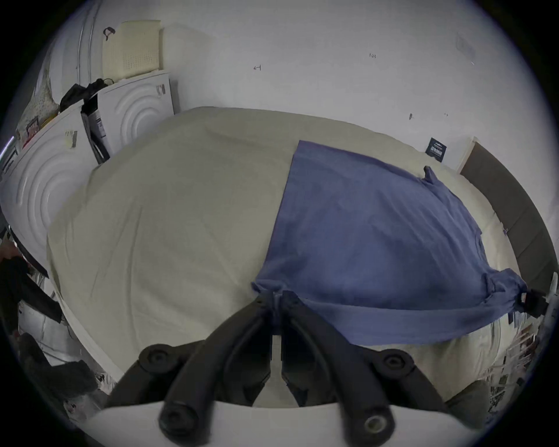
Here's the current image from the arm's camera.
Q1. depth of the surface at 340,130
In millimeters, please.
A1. 635 mm

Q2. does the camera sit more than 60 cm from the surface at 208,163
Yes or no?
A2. no

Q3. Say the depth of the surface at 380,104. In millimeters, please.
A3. 685 mm

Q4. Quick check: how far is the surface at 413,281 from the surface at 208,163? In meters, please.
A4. 0.463 m

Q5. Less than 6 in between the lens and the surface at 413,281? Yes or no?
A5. no

